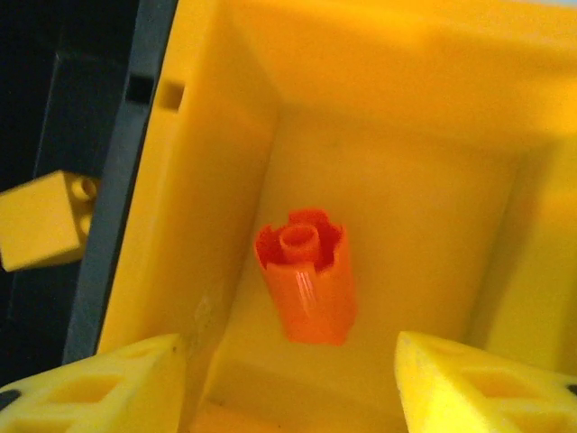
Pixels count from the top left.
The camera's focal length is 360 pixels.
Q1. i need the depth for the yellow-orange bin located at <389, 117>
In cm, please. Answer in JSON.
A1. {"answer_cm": 13}

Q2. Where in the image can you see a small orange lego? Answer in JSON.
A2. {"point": [305, 284]}

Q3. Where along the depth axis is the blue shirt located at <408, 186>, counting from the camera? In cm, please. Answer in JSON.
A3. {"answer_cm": null}

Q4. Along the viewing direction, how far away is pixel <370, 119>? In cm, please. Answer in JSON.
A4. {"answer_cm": 14}

